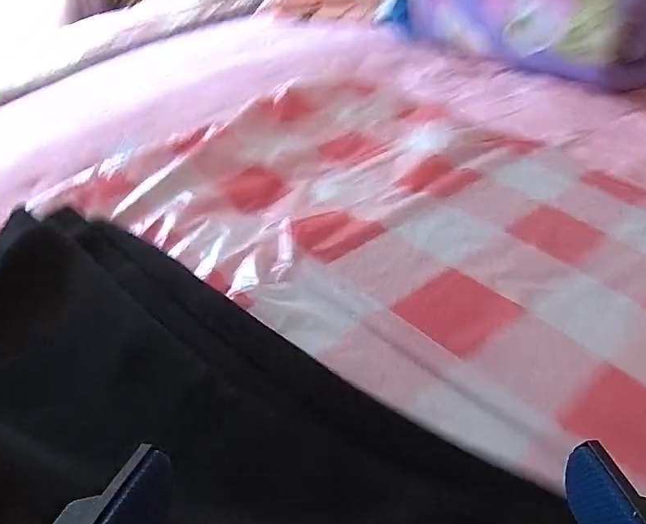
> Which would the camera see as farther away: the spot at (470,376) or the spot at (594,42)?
The spot at (594,42).
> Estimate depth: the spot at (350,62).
1060 millimeters.
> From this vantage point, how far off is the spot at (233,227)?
361 millimeters.
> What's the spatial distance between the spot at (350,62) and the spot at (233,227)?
825 millimeters.
